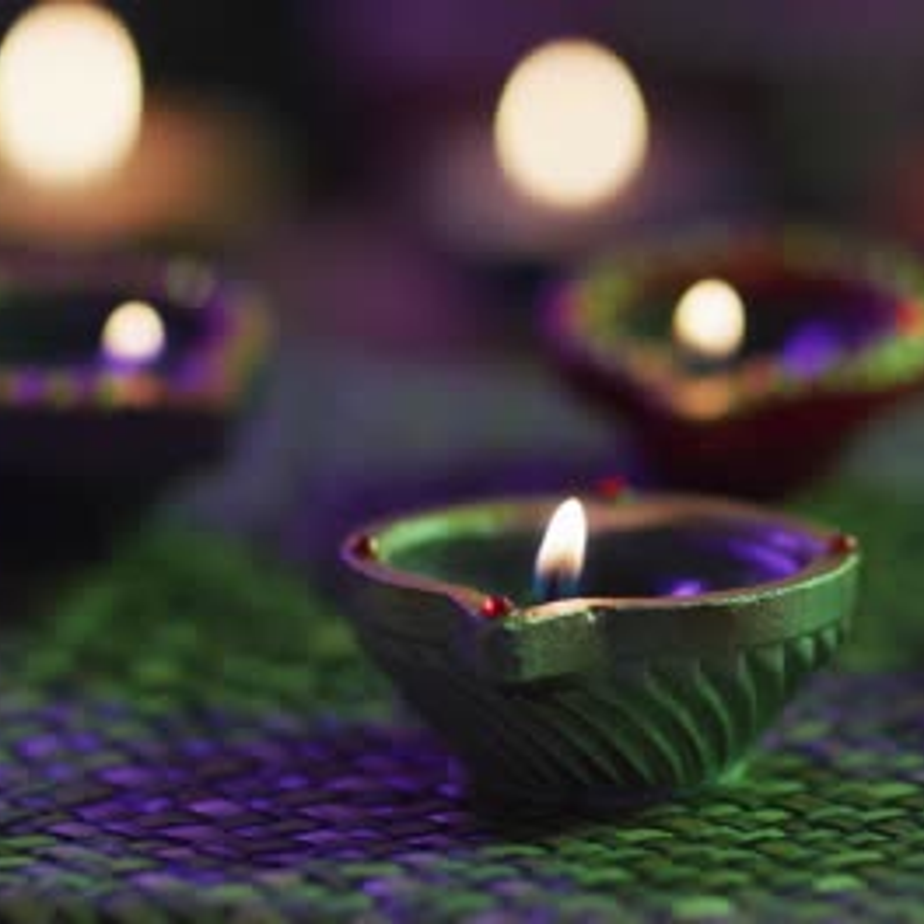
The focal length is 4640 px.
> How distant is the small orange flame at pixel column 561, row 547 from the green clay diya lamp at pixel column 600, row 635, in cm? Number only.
3.0
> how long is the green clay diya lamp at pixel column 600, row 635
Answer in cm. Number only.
6.7
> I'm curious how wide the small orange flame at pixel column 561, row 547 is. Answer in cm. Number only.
0.6
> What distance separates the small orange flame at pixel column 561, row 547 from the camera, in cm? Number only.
65.0
